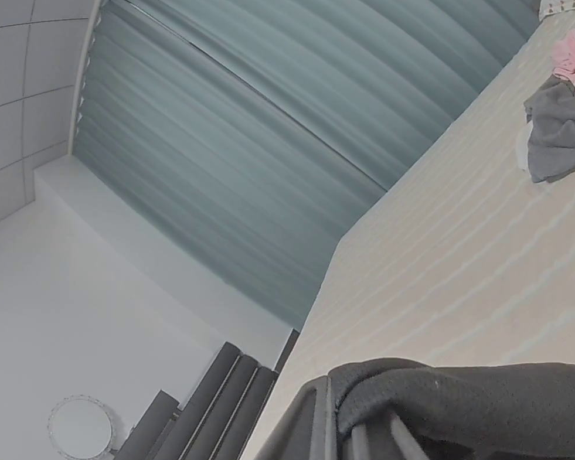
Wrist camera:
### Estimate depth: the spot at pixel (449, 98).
About 1.39 m from the camera.

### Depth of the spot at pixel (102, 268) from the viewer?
About 2.58 m.

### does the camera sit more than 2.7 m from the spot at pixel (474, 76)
nope

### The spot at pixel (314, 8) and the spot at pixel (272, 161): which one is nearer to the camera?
It looks like the spot at pixel (314, 8) is nearer.

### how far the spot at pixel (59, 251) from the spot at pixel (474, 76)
It comes to 3.42 m.

